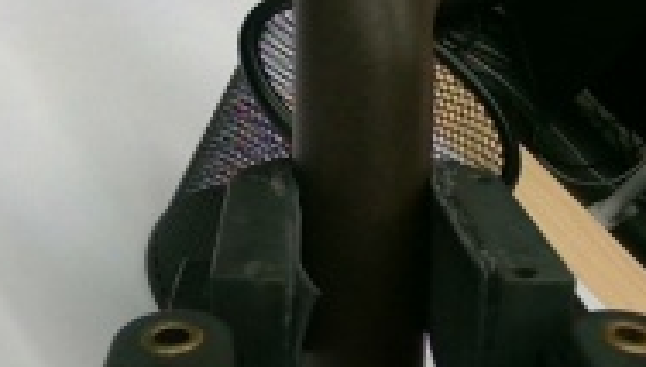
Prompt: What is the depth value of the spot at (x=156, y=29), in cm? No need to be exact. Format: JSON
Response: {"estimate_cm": 35}

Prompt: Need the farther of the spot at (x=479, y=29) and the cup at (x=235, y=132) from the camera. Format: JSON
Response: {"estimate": "spot at (x=479, y=29)"}

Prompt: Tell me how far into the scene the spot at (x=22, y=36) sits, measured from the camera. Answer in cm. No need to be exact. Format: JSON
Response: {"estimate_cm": 30}

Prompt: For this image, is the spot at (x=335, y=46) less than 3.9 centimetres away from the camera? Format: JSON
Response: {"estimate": false}

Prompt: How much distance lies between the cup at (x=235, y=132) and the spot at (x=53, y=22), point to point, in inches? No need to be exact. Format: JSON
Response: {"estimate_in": 6}

